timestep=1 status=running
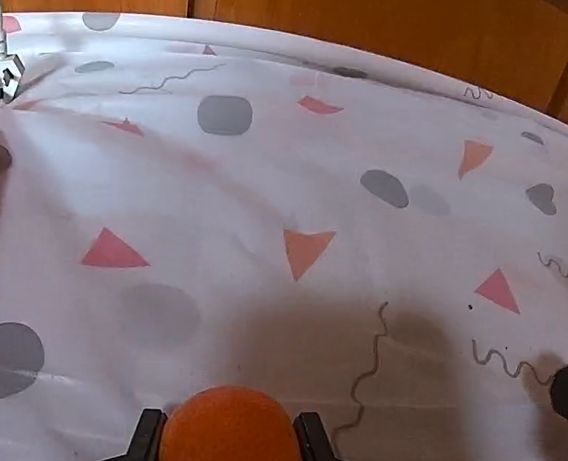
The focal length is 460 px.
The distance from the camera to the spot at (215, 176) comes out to 23cm.
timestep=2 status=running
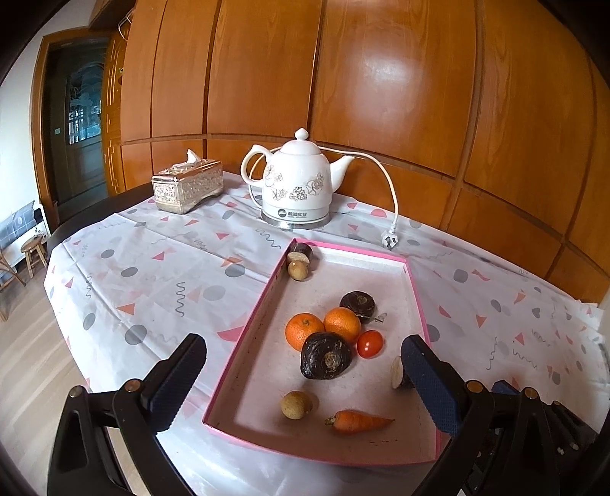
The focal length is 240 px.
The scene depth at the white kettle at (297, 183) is 42cm.
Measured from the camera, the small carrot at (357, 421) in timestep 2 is 16cm away.
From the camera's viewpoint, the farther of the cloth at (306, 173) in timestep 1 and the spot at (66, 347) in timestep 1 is the cloth at (306, 173) in timestep 1.
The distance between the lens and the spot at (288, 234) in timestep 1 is 21cm.
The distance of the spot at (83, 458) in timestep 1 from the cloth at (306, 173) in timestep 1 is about 19cm.
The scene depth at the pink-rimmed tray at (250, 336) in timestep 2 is 23cm.
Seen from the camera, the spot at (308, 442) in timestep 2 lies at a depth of 15cm.
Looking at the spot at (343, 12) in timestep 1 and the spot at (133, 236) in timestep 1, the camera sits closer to the spot at (133, 236) in timestep 1.
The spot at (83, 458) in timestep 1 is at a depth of 10cm.
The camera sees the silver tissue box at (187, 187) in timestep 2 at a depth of 49cm.
